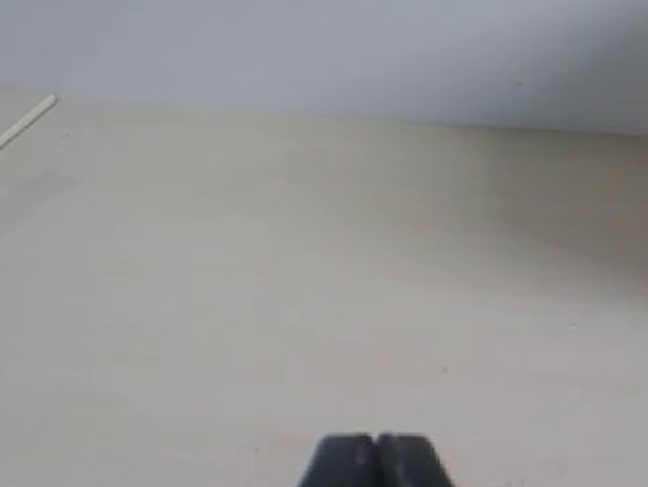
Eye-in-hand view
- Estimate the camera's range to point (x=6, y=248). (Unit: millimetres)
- Approximately 549 mm
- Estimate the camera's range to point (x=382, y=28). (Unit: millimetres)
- Approximately 653 mm
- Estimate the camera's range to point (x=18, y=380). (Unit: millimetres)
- Approximately 445 mm
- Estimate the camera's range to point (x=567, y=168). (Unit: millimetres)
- Approximately 615 mm
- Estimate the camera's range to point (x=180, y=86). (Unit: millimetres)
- Approximately 713 mm
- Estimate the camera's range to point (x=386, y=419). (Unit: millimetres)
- Approximately 411 mm
